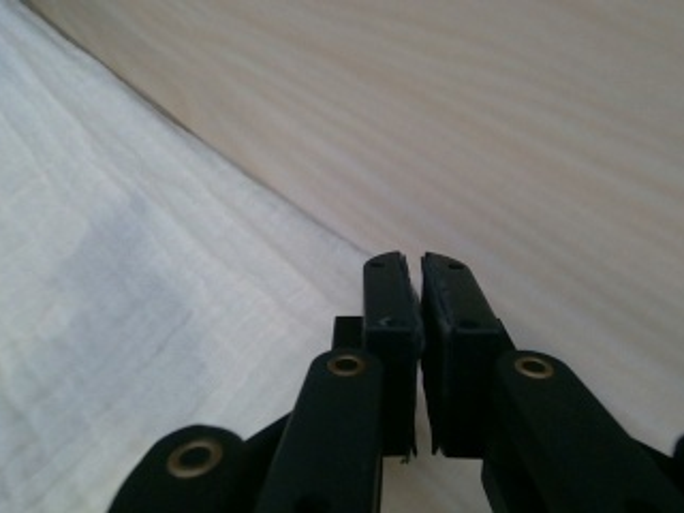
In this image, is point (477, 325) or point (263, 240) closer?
point (477, 325)

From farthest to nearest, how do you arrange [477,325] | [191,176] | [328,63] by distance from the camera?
1. [328,63]
2. [191,176]
3. [477,325]

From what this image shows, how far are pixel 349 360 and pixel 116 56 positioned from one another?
0.669ft

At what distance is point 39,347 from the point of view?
0.15 meters

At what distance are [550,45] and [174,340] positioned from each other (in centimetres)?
19.1

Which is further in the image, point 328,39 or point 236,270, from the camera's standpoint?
point 328,39

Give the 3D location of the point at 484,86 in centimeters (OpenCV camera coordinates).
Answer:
(5.8, -7.0, 18.7)

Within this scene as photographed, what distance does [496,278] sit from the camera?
5.75 inches

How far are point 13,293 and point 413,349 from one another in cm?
14.6

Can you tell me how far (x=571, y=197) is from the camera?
15.9 cm

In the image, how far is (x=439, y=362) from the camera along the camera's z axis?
0.248 feet

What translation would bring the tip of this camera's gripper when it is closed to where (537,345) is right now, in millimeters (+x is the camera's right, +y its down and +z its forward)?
(44, 20, 23)

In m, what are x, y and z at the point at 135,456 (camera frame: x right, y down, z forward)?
(-0.057, 0.055, 0.130)

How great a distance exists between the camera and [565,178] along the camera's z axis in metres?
0.16

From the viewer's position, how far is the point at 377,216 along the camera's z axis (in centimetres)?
16.2

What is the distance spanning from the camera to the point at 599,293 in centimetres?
14.1

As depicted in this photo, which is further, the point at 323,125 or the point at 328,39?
the point at 328,39

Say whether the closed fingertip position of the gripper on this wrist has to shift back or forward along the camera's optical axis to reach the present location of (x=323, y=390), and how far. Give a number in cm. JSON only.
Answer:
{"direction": "back", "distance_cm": 4.8}

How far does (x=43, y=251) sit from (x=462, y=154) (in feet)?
0.50

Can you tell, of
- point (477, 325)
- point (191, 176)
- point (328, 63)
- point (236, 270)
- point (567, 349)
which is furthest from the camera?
point (328, 63)

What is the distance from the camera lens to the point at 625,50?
0.629 feet

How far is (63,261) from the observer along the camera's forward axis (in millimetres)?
162

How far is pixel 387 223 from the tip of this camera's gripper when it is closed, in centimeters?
5.1

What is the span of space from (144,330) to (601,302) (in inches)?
5.61

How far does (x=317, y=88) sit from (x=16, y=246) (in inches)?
4.96

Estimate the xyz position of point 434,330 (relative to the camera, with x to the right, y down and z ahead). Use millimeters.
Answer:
(16, 13, 79)

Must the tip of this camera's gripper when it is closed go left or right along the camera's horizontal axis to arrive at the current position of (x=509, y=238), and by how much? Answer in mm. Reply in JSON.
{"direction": "right", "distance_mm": 42}
